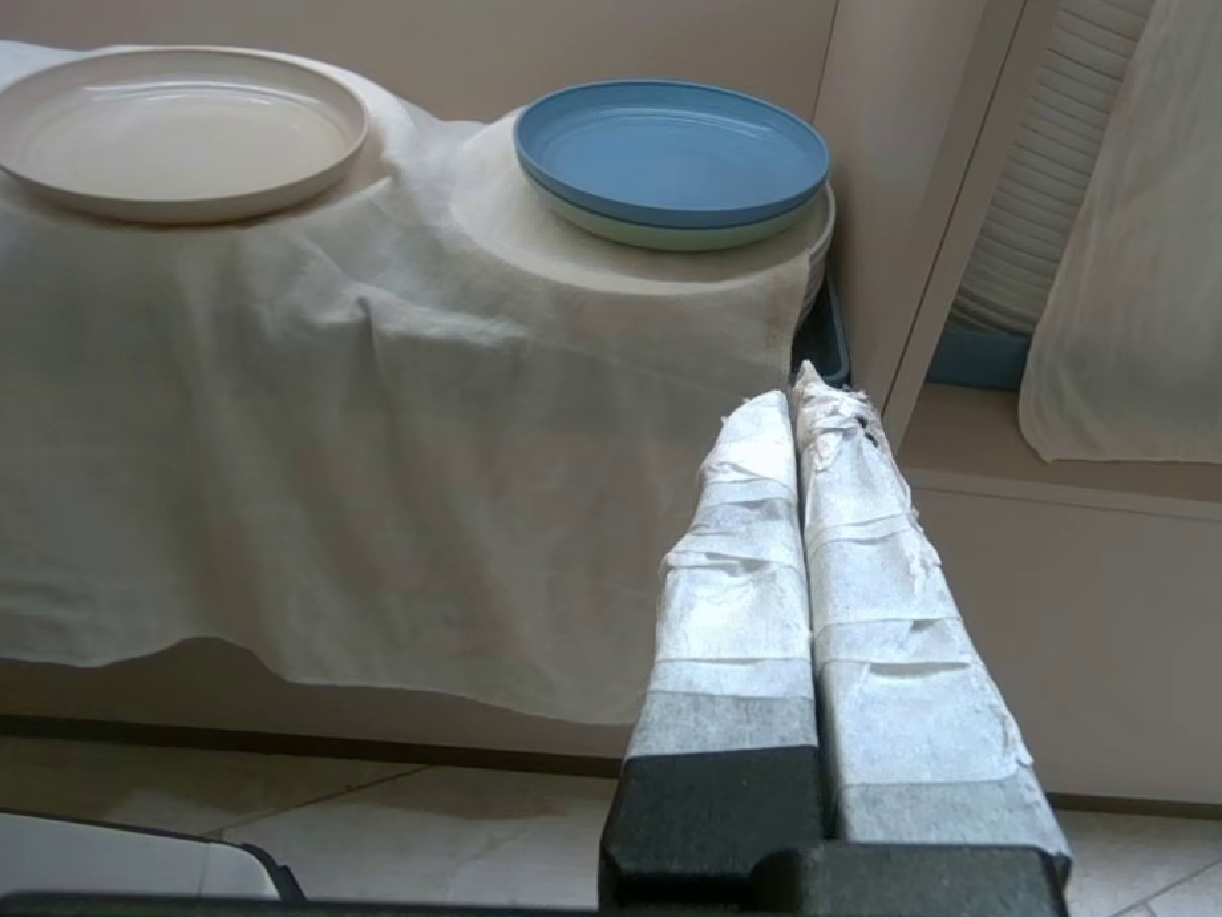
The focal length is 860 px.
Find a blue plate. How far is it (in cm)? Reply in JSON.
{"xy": [658, 152], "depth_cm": 56.6}
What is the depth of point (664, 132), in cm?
58.6
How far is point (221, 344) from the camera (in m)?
0.450
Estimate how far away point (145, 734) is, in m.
0.721
